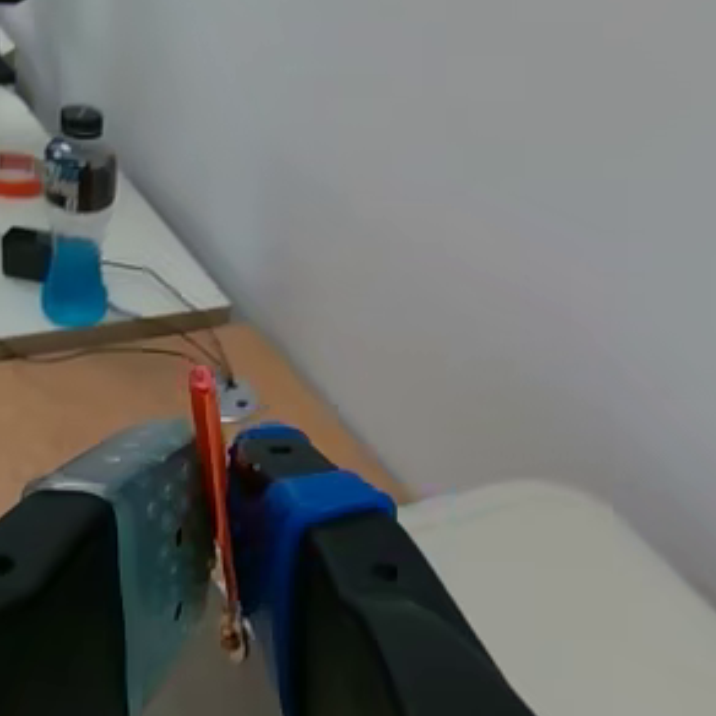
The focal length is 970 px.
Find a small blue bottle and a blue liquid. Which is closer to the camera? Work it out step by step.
Small blue bottle: at (79, 160), depth ≈ 90.0 cm
Blue liquid: at (72, 290), depth ≈ 100.8 cm
Depths: 90.0 < 100.8
Answer: small blue bottle
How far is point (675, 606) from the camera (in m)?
0.550
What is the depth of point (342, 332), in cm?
95.4
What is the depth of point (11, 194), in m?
1.196
